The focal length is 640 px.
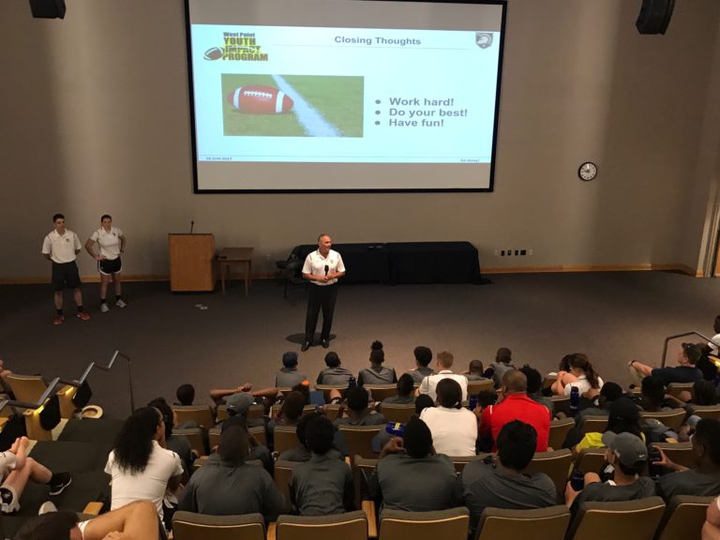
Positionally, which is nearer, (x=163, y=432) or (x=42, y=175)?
(x=163, y=432)

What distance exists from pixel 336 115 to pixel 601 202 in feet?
17.1

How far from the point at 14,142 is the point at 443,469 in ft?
32.3

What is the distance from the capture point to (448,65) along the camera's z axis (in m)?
11.1

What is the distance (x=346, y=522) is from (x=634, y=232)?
1069 centimetres

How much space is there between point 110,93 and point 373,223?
493 cm

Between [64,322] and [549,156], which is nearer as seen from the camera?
[64,322]

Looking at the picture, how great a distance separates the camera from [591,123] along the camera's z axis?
11656 mm

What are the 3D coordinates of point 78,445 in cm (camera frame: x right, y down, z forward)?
(-213, 133, 486)

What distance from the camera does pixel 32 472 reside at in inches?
160

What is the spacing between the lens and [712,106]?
11594 millimetres

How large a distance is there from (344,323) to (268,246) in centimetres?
280

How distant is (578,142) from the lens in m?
11.7

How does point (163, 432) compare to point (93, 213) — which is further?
point (93, 213)

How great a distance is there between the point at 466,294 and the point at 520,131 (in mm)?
3211

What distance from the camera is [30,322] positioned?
30.1 ft

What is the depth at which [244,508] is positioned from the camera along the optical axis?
11.2ft

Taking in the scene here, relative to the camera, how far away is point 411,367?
7949 mm

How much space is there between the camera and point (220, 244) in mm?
11336

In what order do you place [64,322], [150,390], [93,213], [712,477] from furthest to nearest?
1. [93,213]
2. [64,322]
3. [150,390]
4. [712,477]

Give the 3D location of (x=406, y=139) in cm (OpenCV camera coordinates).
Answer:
(81, -229, 1127)

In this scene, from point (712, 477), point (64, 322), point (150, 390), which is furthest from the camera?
point (64, 322)

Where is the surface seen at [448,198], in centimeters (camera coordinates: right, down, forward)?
(161, -130, 1170)
